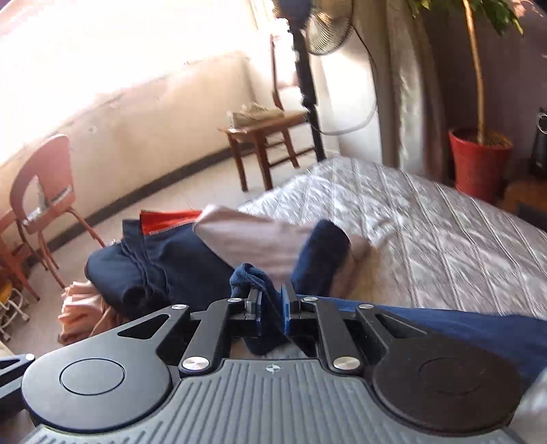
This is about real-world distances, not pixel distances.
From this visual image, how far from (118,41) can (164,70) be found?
645 mm

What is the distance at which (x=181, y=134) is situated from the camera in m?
2.372

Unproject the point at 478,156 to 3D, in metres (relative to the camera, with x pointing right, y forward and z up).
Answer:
(0.623, 0.564, 0.218)

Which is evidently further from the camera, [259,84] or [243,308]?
[259,84]

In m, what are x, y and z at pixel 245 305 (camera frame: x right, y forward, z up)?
(-0.011, 0.098, -0.031)

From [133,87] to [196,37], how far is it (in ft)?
2.841

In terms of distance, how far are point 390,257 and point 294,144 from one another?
153.4 centimetres

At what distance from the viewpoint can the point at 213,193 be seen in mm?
1932

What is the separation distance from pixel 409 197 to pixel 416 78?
655mm

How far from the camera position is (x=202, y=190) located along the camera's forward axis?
81.64 inches

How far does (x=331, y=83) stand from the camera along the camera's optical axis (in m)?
0.957

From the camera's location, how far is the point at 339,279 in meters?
0.254

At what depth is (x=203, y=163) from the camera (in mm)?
2570

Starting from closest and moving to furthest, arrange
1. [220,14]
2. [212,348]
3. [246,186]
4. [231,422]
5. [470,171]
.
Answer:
[231,422], [212,348], [470,171], [246,186], [220,14]

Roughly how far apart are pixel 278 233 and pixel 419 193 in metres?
0.257

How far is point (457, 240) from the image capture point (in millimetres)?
271

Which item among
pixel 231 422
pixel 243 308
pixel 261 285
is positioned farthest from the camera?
pixel 261 285

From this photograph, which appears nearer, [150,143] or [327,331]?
[327,331]

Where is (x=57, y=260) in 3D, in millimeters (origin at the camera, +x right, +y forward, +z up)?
(-2056, 1738, -311)

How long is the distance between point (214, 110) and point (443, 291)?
8.914 ft

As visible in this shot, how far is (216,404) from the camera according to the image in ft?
0.138

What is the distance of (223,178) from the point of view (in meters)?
2.133

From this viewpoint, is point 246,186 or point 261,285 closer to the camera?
point 261,285
